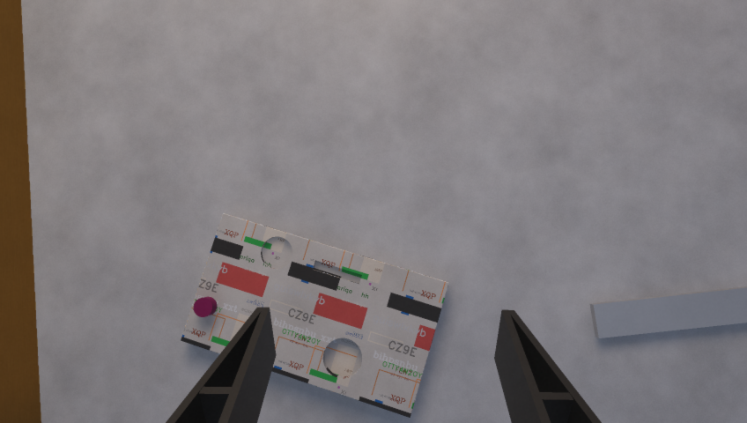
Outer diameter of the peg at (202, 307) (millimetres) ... 16 millimetres
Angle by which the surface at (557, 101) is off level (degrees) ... 0 degrees
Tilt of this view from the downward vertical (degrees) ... 7 degrees
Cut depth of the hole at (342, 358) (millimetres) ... 8 millimetres
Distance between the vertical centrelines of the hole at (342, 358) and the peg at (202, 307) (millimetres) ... 123 millimetres
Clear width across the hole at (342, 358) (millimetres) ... 33 millimetres
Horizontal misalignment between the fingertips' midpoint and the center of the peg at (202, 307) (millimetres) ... 162 millimetres
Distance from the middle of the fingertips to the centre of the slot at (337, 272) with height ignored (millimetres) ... 50 millimetres
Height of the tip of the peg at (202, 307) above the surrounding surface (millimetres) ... 10 millimetres
